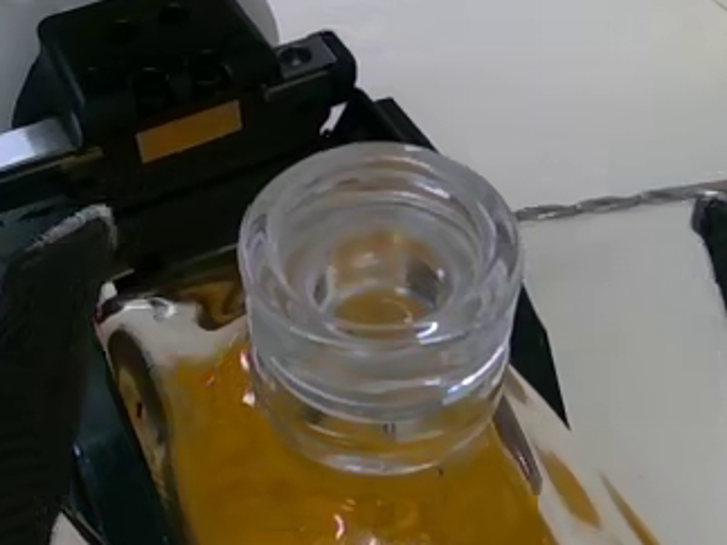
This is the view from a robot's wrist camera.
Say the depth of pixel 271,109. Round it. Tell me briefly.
Close to 15 cm.
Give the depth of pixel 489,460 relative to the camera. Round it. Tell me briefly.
11 cm or so.
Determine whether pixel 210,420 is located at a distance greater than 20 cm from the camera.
no
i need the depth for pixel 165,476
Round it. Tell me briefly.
Around 11 cm.
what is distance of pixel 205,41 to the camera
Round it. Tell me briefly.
Estimated at 15 cm.
